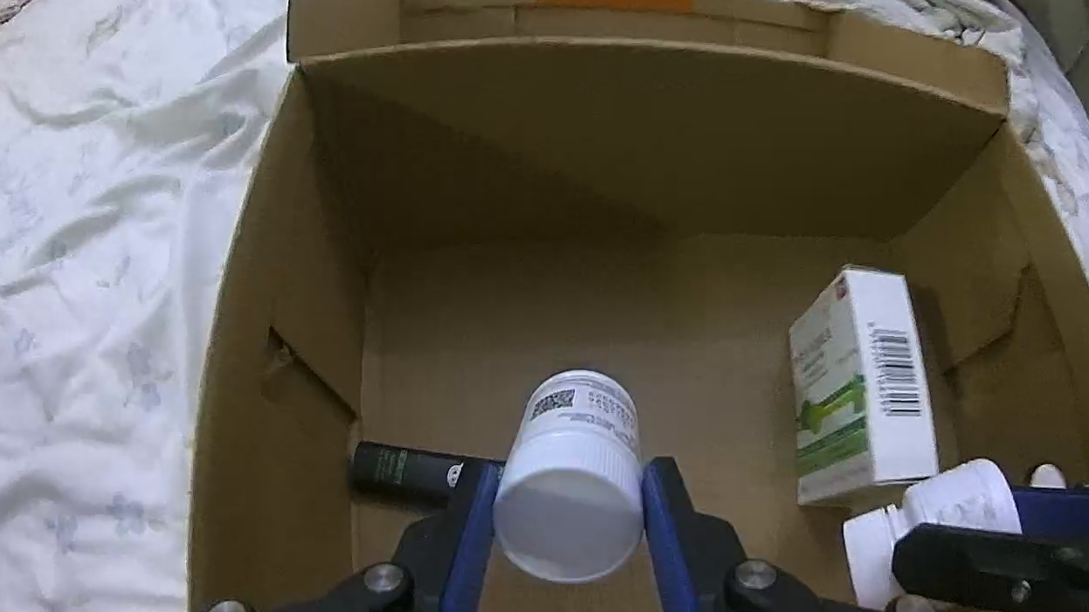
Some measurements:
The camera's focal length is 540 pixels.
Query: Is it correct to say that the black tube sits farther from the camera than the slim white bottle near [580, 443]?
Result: Yes.
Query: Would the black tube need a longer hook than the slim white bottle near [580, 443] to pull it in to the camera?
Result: Yes.
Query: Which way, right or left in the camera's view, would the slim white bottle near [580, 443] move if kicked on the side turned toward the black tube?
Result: Right.
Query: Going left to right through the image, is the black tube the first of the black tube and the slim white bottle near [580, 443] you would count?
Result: Yes.
